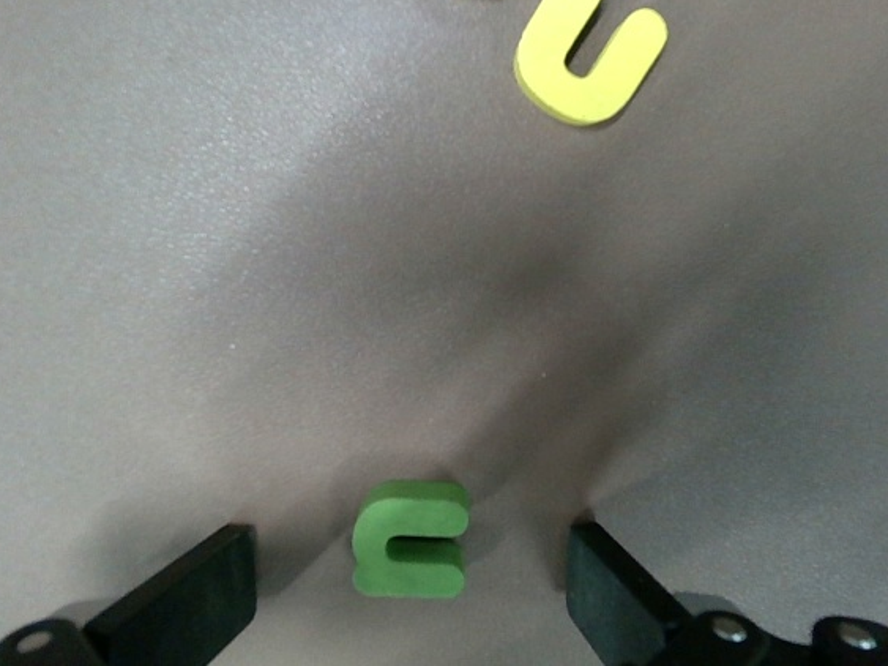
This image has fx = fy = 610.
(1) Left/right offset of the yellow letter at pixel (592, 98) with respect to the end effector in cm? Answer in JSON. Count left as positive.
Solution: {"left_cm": -3.7}
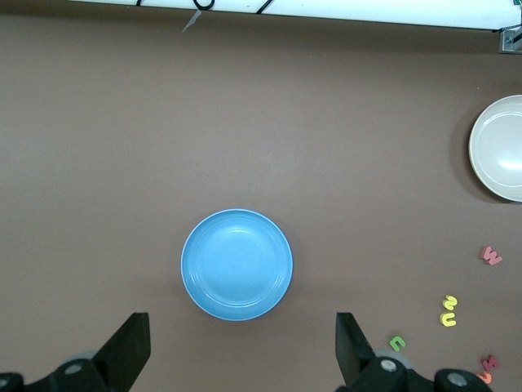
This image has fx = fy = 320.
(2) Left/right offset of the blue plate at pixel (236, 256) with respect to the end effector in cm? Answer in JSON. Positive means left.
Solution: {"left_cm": 3.9}
